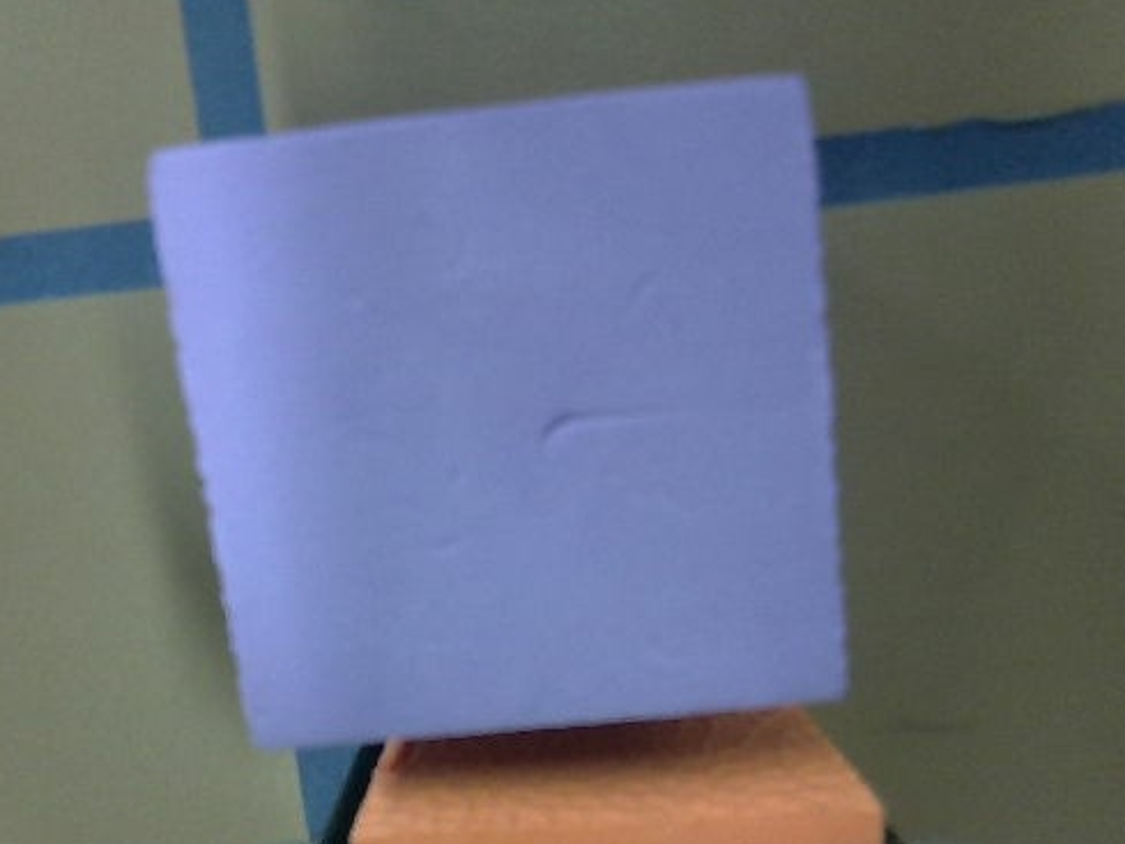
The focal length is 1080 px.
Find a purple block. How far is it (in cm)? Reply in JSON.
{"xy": [504, 353], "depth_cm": 10.1}
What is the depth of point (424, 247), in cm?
9.9
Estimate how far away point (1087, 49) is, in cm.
15.3
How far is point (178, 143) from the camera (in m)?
0.16
